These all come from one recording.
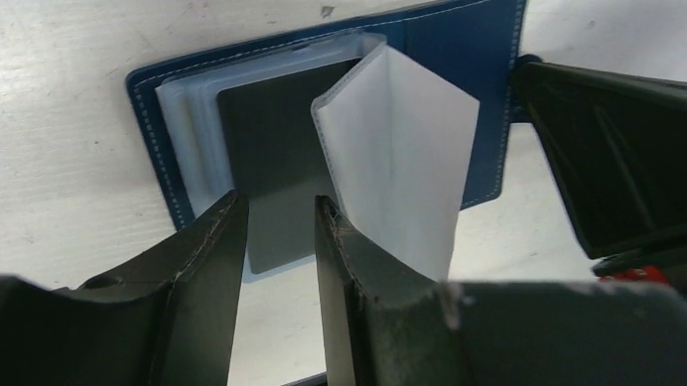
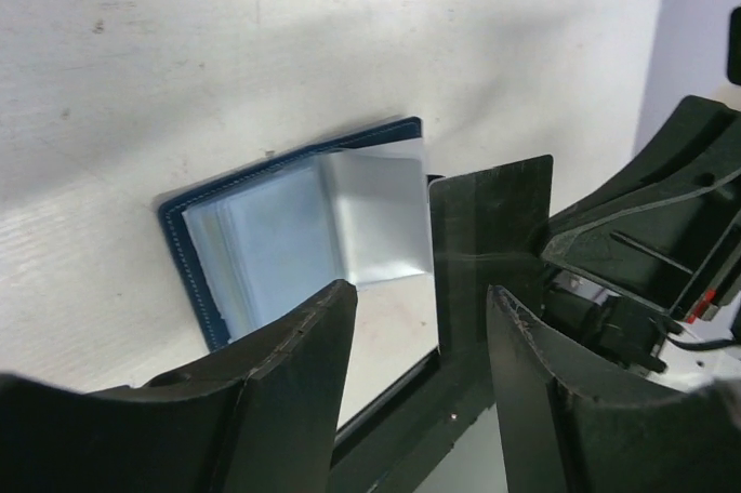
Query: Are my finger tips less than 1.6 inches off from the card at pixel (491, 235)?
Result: No
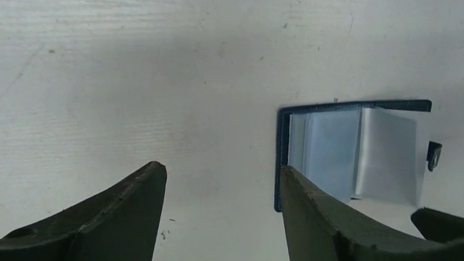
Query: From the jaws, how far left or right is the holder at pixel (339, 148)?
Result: Right by 4.1 inches
